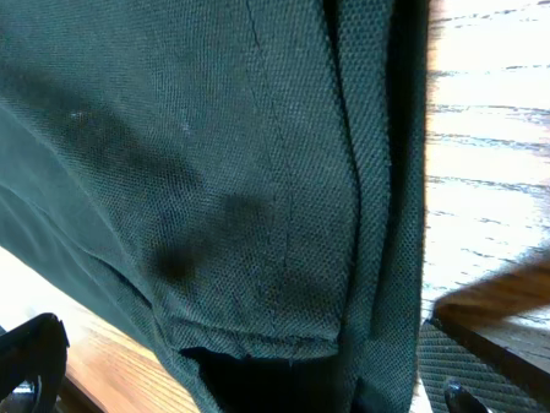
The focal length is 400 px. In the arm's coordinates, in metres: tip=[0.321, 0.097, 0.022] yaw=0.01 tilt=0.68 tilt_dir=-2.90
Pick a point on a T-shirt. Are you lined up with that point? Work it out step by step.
T-shirt: at (156, 120)
Where the gripper would land if lowered straight down: (240, 336)
Error right in the image ~ -0.045 m
Error up in the image ~ 0.038 m
Image right, in the arm's axes = (cos(yaw), sin(yaw)) = (cos(0.01), sin(0.01)) = (1.000, 0.010)
Image up, in the arm's axes = (-sin(yaw), cos(yaw)) = (-0.010, 1.000)
Move = error right * image right + error up * image up = -0.045 * (1.000, 0.010) + 0.038 * (-0.010, 1.000) = (-0.045, 0.038) m
Target = tip + move = (0.321, 0.097) + (-0.045, 0.038) = (0.276, 0.135) m
Distance to move = sqrt((-0.045)**2 + 0.038**2) = 0.059 m
Lined up (within 0.02 m)? 0.059 >= 0.02, so no
